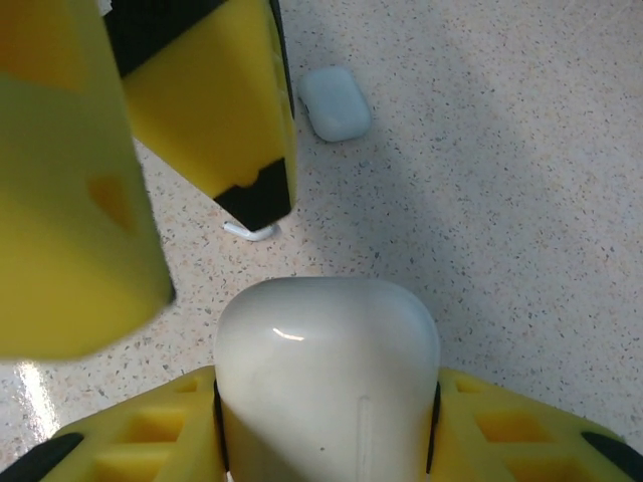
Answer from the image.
How wide is the small white case at <332, 95>, so I know how far to open the claw?
Answer: 4.4 cm
